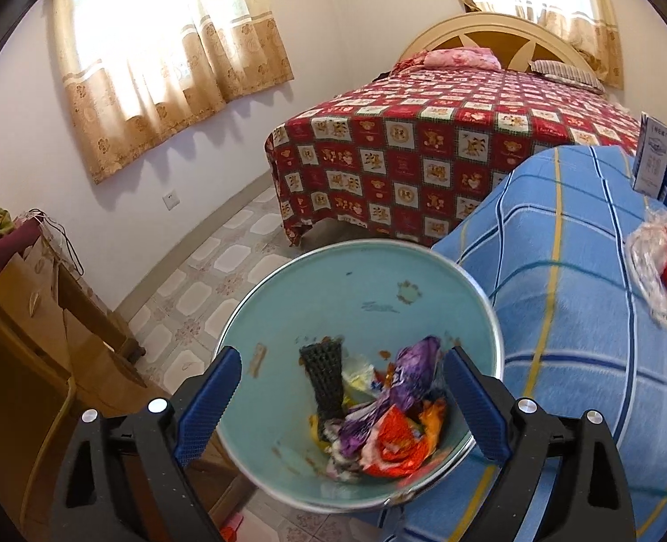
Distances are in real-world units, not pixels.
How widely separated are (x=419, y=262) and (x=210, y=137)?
1.656 metres

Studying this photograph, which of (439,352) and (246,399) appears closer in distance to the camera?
(246,399)

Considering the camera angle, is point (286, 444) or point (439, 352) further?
point (439, 352)

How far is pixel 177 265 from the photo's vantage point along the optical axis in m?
1.464

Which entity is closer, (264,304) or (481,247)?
(264,304)

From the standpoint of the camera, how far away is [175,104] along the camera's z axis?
1.079 metres

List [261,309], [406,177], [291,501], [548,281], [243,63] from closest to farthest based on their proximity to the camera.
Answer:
[291,501]
[548,281]
[261,309]
[406,177]
[243,63]

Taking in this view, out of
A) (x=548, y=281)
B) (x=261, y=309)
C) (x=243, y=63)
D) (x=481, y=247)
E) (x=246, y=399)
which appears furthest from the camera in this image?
(x=243, y=63)

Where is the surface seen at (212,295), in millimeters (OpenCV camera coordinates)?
(-569, 114, 1201)

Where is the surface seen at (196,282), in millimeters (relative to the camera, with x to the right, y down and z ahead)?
(-713, 56, 1303)

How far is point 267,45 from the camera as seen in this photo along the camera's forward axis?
1.403 m

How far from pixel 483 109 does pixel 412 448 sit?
29.18 inches

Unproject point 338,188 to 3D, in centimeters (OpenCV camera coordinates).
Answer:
(1.7, -28.6, 92.1)

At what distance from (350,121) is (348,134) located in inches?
1.85

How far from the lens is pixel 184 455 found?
0.055m

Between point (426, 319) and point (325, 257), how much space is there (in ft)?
0.397

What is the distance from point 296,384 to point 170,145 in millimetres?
1516

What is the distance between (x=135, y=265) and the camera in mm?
1239

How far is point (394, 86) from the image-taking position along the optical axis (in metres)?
1.001

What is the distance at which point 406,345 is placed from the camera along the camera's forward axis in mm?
318

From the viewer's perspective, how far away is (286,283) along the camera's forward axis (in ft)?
0.854

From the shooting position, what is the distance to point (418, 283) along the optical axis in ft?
0.823

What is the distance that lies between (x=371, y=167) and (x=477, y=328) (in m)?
0.698
